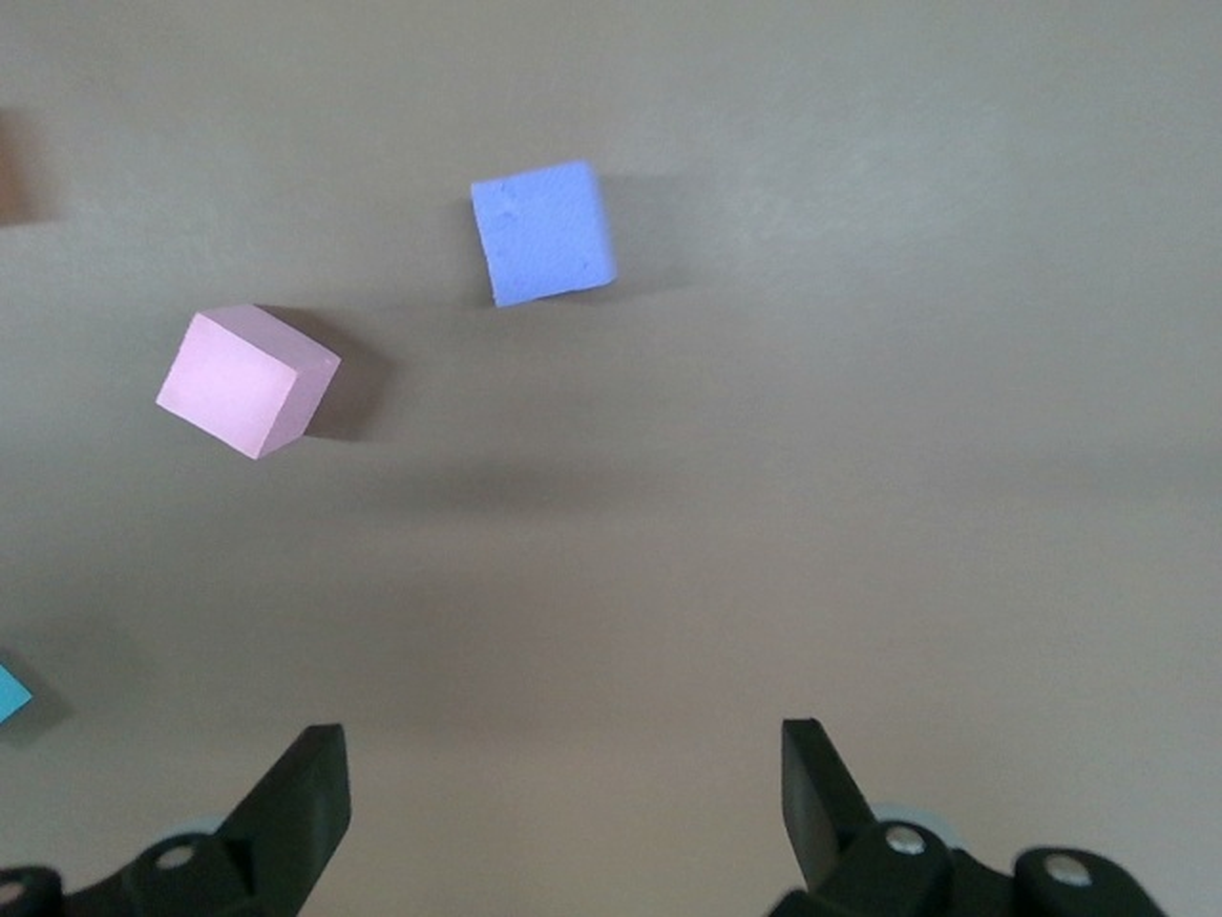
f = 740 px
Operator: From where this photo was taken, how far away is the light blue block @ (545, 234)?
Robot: about 14.4 inches
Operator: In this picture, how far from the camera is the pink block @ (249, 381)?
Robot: about 15.7 inches
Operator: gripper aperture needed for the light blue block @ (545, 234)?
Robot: about 2.5 inches
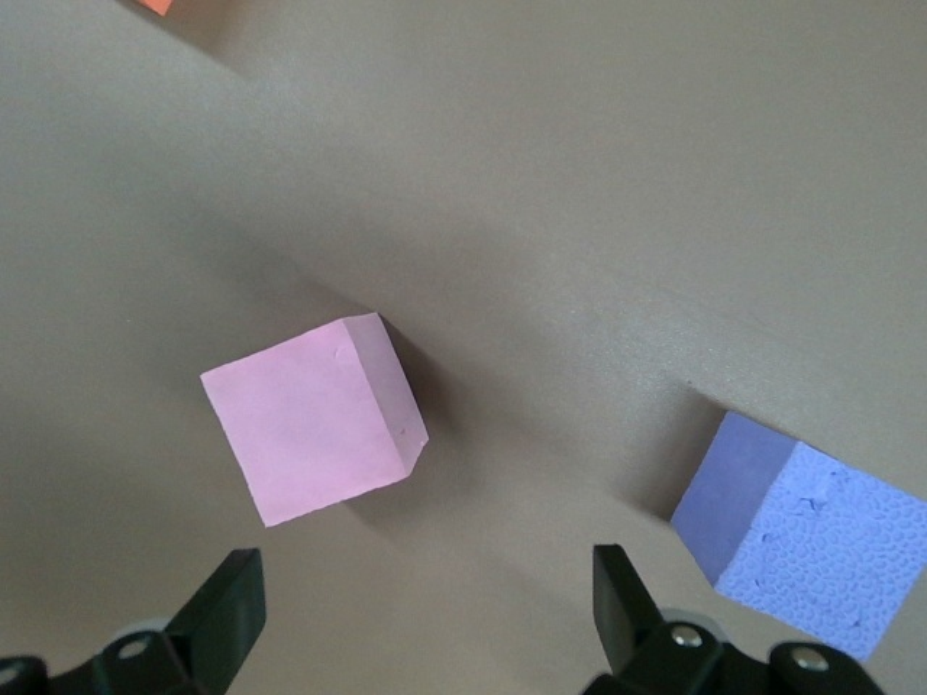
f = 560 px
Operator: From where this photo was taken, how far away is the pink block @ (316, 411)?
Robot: about 8.0 inches
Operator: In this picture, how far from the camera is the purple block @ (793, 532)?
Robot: about 7.6 inches
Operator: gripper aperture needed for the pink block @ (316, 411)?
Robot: about 3.0 inches
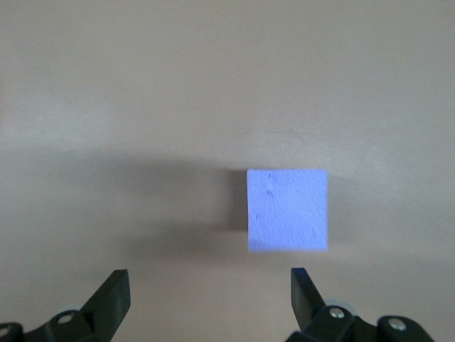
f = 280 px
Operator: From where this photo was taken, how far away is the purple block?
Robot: about 8.0 inches
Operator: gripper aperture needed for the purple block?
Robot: about 2.3 inches
